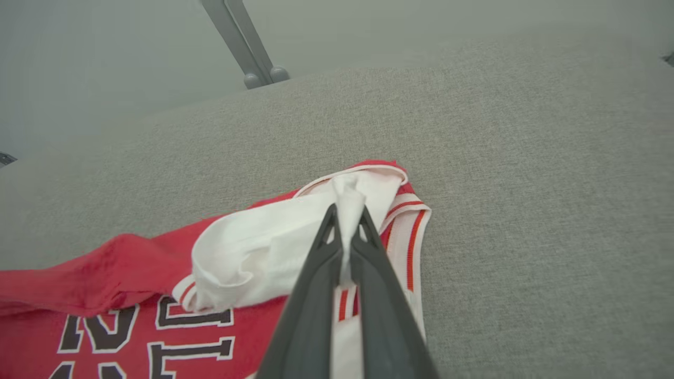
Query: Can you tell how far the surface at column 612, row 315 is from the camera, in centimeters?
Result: 13.2 centimeters
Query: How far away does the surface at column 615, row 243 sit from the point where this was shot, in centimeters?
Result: 15.0 centimeters
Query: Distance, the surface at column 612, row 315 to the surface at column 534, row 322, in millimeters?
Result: 42 millimeters
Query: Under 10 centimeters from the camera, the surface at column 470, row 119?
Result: No
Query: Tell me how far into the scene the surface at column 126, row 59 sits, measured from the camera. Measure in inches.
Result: 23.0 inches
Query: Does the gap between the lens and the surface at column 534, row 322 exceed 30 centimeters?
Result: No
